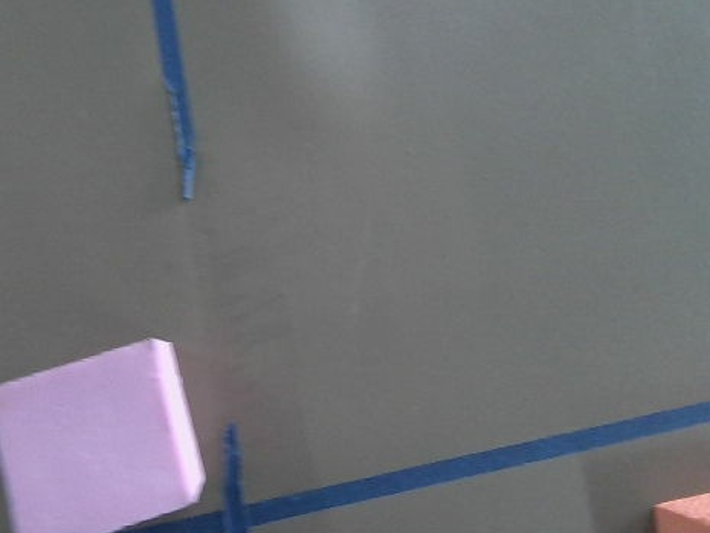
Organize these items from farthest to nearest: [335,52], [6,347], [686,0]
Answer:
[686,0]
[335,52]
[6,347]

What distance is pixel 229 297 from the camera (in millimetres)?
322

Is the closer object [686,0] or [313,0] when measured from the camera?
[313,0]

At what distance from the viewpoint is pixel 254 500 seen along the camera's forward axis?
0.31 metres

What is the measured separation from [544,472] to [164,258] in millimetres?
201

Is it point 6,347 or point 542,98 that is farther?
point 542,98

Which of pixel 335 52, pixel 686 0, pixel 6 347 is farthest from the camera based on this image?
pixel 686 0

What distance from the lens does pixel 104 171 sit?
0.33 metres

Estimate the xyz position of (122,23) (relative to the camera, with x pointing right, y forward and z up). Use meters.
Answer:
(-0.111, 0.337, 0.117)

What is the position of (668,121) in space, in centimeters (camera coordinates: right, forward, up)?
(15.4, 36.1, 7.2)

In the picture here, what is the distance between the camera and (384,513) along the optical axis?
1.038 ft

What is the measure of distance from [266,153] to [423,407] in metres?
0.14

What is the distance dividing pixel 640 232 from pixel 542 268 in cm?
5.3

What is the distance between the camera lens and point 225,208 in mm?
328

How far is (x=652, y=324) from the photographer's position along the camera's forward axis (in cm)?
34.6

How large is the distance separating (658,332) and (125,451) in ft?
0.82

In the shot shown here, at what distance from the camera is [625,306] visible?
0.34m

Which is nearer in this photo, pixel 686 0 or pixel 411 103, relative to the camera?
pixel 411 103

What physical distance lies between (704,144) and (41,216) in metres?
0.32

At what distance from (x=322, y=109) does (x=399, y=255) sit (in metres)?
0.08

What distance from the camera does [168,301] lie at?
321 millimetres

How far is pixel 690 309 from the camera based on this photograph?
1.149ft

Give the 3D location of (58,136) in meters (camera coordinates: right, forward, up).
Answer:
(-0.138, 0.326, 0.061)
